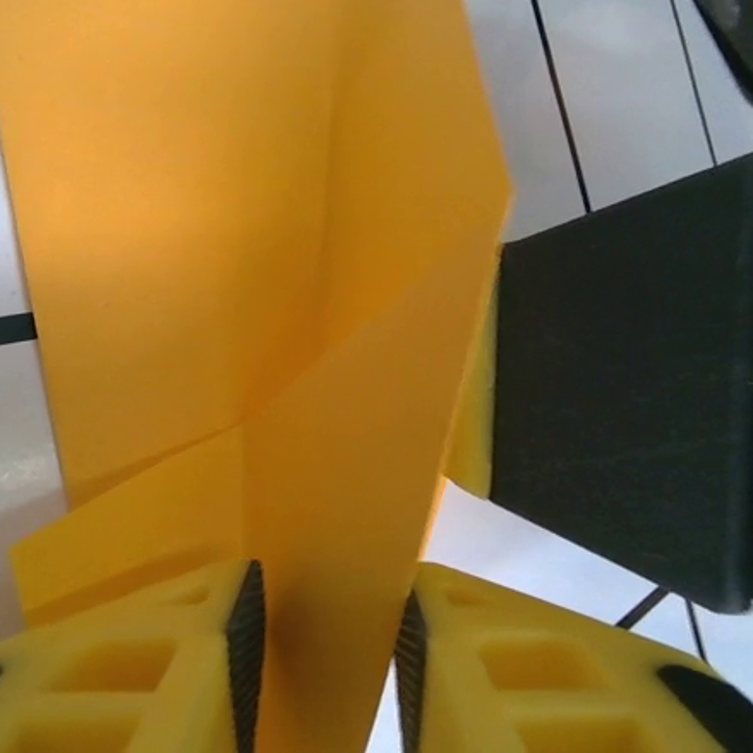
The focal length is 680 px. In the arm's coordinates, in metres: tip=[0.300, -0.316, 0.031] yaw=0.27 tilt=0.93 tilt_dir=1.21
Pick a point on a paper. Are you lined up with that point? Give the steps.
Paper: at (237, 239)
Going straight down, the gripper lands at: (329, 592)
Gap right in the picture ≈ -0.005 m
Gap up in the picture ≈ 0.057 m
Picture right, in the arm's axes = (cos(yaw), sin(yaw)) = (cos(0.27), sin(0.27)) = (0.964, 0.267)
Picture up, in the arm's axes = (-sin(yaw), cos(yaw)) = (-0.267, 0.964)
Move = gap right × picture right + gap up × picture up = -0.005 × (0.964, 0.267) + 0.057 × (-0.267, 0.964) = (-0.020, 0.054) m
New position = tip + move = (0.300, -0.316) + (-0.020, 0.054) = (0.280, -0.262) m
Distance to move = √((-0.020)² + 0.054²) = 0.058 m
Lined up (within 0.02 m)? 0.058 ≥ 0.02, so no
